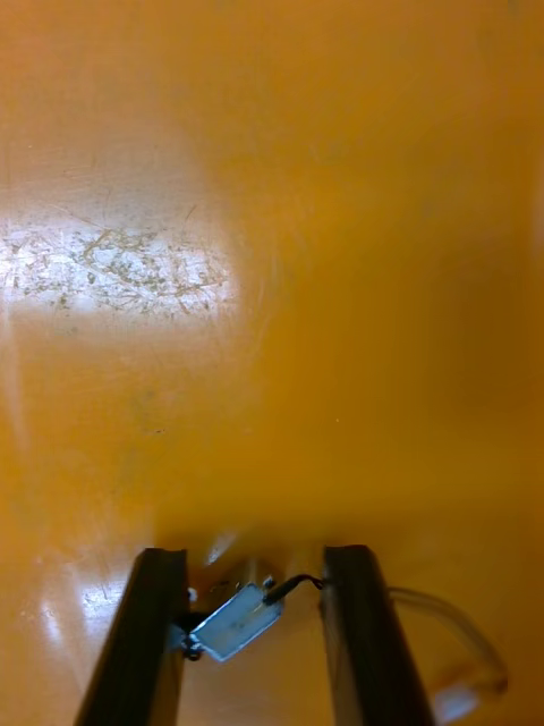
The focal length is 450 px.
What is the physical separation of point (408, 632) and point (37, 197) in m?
0.133

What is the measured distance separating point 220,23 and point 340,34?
0.93 inches

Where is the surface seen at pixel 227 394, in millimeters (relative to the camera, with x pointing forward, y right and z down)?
(99, -8, 9)

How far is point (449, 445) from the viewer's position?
0.333 feet

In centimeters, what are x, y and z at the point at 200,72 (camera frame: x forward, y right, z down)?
(8.7, -1.2, -5.5)

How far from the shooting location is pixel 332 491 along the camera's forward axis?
0.339ft

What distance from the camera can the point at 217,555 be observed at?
10.6 centimetres

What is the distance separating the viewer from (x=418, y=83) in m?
0.088

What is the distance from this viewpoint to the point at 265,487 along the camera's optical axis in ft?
0.338

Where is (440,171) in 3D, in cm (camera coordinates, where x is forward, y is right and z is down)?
(9.1, 3.7, -3.7)

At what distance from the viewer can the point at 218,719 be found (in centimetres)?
11.5

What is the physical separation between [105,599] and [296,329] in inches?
3.17

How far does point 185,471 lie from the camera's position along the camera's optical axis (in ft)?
0.335

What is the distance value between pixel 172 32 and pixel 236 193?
33 millimetres

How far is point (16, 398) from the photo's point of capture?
0.099 m

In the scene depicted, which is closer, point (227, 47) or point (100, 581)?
point (227, 47)

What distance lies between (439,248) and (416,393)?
0.032 meters

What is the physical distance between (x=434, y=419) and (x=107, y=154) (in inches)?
3.55

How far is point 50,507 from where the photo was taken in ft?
0.340
